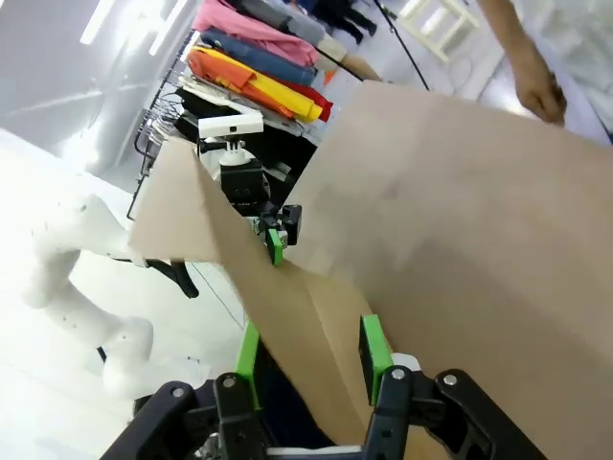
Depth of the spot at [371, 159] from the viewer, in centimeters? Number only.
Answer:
54.9
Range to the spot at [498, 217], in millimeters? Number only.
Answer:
283
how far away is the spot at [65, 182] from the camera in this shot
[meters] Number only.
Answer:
1.539
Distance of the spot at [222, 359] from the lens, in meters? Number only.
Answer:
2.010
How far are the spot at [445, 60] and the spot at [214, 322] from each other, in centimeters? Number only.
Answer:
225.6
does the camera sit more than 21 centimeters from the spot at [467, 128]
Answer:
Yes.
